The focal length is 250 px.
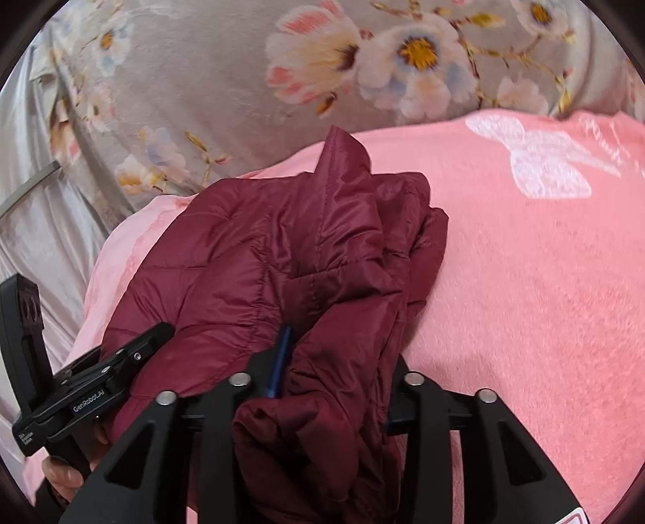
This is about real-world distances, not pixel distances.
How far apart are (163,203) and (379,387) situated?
675 mm

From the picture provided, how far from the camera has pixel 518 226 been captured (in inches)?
6.40

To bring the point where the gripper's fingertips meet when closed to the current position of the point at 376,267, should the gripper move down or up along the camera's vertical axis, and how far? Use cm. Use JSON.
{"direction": "up", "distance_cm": 3.7}

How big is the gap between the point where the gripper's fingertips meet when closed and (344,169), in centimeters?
9.2

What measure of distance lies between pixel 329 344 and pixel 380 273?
1.55 inches

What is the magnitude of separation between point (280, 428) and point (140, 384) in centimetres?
10.7

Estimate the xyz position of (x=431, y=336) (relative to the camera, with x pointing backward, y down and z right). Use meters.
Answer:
(-0.141, 0.041, 0.066)

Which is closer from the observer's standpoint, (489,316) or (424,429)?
(424,429)

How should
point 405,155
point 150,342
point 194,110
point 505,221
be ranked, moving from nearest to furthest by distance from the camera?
point 150,342 → point 505,221 → point 405,155 → point 194,110

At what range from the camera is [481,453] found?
0.155 feet

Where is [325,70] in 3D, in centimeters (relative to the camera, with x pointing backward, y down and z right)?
(-30.9, -32.2, 0.0)

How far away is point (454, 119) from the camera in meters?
0.35

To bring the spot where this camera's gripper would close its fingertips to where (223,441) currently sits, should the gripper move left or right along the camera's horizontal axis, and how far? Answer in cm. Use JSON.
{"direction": "left", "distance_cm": 2.8}

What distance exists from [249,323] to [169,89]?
49.2 centimetres

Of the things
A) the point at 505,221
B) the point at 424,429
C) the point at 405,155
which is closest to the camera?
the point at 424,429

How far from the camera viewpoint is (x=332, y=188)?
12.8cm

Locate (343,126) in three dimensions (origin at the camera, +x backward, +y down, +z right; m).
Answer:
(-0.406, -0.264, 0.034)

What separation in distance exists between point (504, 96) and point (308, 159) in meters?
0.40

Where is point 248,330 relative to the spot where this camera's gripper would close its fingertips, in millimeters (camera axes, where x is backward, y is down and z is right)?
(-3, -3, -43)

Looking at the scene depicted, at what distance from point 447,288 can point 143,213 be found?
0.70 meters

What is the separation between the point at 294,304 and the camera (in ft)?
0.42

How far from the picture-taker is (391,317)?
0.10m

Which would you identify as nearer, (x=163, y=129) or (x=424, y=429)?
(x=424, y=429)

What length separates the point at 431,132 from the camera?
1.108ft

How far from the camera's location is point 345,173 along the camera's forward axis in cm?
12.9

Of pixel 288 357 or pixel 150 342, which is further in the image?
pixel 150 342

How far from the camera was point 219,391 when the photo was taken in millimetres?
70
